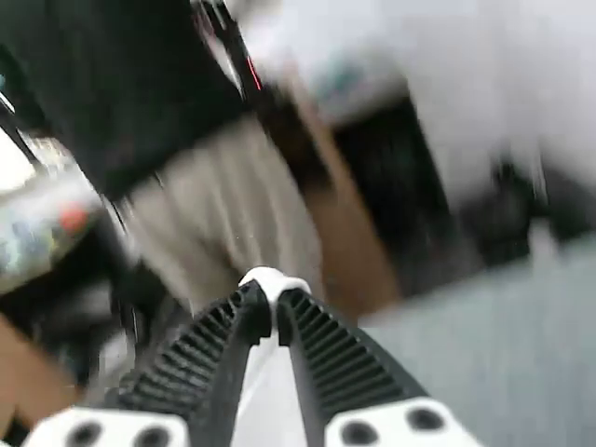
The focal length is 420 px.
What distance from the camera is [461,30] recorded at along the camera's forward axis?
1069 millimetres

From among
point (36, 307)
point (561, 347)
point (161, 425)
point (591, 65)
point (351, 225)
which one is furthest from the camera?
point (36, 307)

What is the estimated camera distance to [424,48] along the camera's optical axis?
45.02 inches

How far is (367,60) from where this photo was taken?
1199 millimetres

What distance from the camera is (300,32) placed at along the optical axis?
3.954 feet

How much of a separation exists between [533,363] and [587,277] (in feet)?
0.369

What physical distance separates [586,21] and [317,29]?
2.257 feet

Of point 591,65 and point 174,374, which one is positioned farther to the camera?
point 591,65

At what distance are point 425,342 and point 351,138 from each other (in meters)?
0.926

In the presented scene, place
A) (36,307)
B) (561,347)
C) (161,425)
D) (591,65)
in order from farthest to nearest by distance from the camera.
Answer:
1. (36,307)
2. (591,65)
3. (561,347)
4. (161,425)

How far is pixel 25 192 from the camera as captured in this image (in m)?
1.977

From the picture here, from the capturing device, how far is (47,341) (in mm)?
1892

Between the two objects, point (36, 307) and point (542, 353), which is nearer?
point (542, 353)

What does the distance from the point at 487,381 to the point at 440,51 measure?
0.965 meters

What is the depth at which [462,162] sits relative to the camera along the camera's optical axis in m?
1.343

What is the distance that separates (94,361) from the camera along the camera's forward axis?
185.6 centimetres

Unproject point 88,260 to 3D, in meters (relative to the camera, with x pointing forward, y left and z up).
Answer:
(2.050, 0.982, -0.205)

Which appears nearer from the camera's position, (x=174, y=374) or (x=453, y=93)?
(x=174, y=374)

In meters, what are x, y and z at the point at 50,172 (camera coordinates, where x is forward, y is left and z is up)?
(2.035, 1.157, 0.216)

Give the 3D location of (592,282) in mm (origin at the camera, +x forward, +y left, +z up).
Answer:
(424, -301, -65)

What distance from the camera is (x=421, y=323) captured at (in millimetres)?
500

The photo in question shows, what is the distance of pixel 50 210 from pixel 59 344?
61.4 cm

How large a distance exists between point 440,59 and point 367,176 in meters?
0.405
